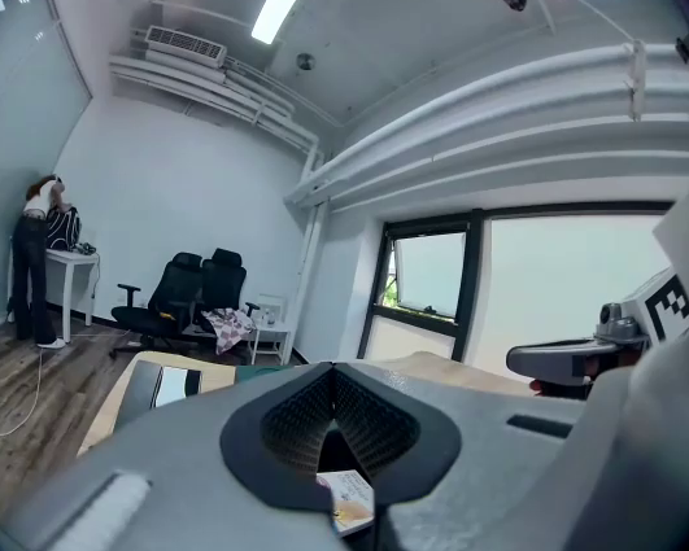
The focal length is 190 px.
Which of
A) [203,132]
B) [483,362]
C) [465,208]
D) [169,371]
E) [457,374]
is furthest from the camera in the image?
[203,132]

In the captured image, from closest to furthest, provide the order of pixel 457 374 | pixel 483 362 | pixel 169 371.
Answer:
1. pixel 169 371
2. pixel 457 374
3. pixel 483 362

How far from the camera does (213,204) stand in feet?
6.398

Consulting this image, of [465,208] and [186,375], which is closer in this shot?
[186,375]

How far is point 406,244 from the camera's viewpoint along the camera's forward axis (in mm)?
2024

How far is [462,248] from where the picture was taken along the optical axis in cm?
153.3

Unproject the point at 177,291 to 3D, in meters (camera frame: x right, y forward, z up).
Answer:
(-1.629, 1.549, -0.165)

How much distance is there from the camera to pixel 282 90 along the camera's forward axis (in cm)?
174.3

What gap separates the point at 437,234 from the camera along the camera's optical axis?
160.7 cm

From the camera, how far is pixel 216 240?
2017 millimetres

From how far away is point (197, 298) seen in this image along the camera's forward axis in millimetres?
1595

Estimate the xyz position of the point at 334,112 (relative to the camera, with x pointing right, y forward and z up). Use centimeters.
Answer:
(-12.7, 226.3, 231.0)

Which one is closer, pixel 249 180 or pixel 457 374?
pixel 457 374

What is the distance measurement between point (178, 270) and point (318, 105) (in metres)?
2.735

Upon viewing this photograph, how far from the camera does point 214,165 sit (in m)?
1.897

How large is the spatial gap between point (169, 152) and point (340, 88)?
219.4 centimetres

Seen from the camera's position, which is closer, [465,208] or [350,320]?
[465,208]

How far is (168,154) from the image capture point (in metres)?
1.522

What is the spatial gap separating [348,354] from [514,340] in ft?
4.675

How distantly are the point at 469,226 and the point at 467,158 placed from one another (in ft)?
1.652

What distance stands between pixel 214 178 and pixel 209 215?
475 mm

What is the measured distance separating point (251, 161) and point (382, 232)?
6.322 feet

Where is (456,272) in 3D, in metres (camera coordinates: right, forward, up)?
(0.981, 1.599, 0.018)
